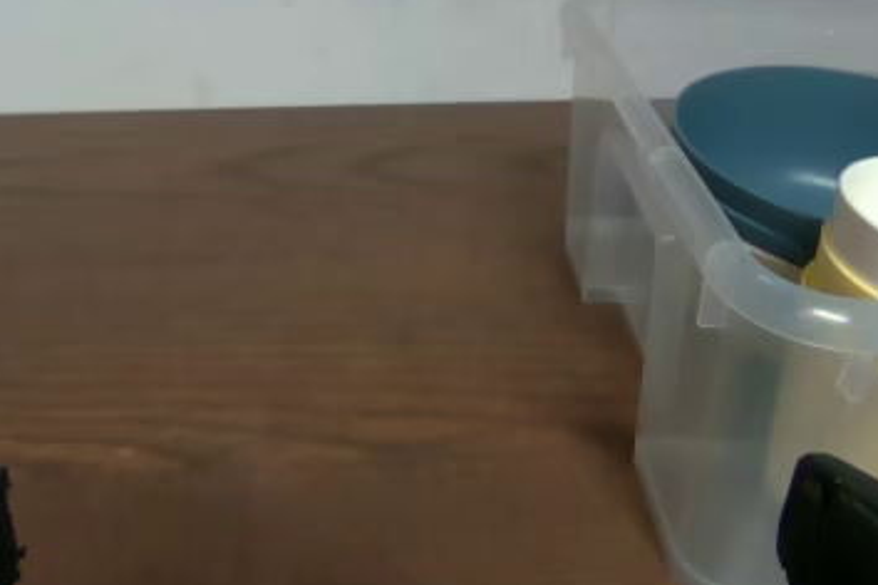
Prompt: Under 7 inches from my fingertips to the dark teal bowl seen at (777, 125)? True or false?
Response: False.

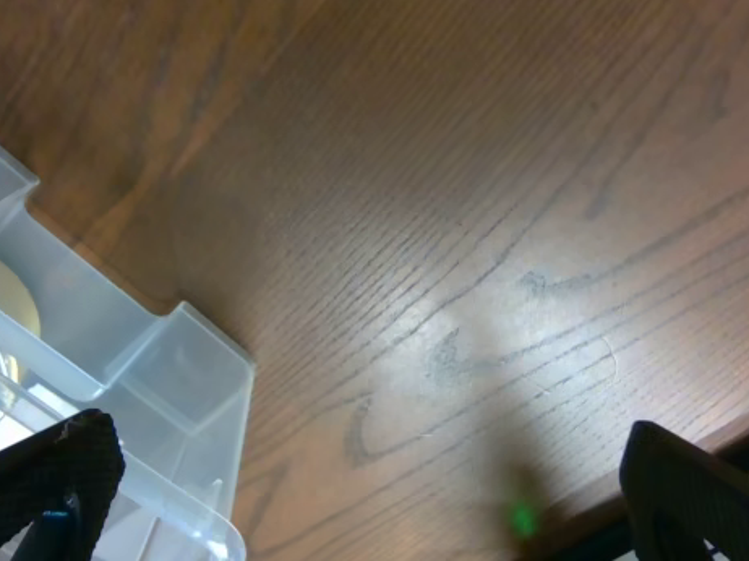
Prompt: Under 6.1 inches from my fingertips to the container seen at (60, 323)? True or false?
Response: False.

